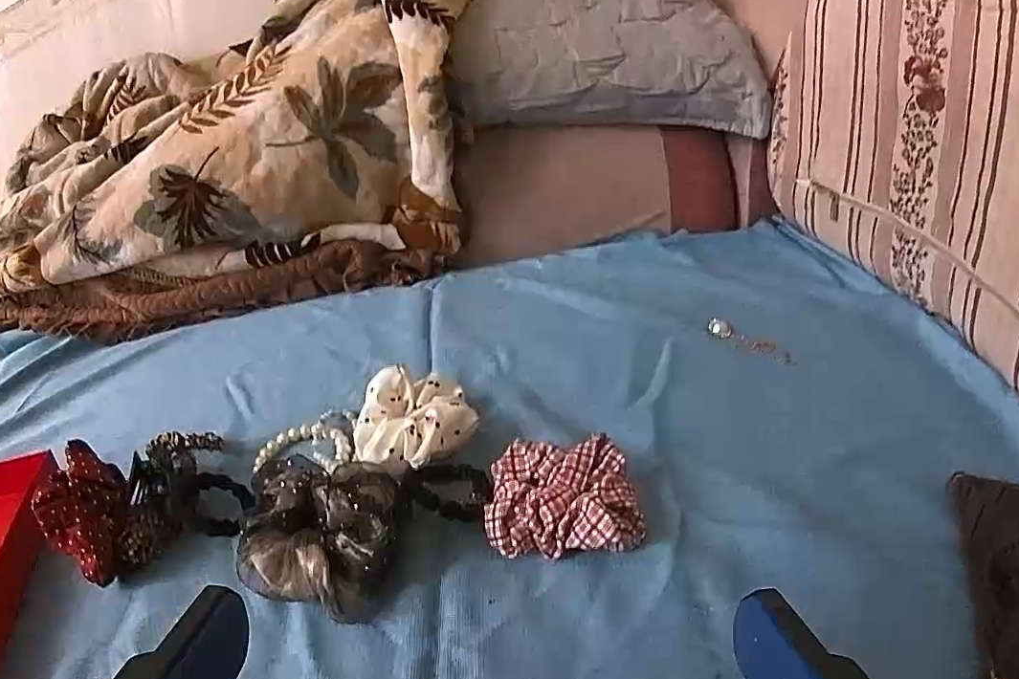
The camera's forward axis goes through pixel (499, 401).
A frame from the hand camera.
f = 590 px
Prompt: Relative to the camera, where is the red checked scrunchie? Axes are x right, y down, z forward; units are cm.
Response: (3.4, 4.1, 29.8)

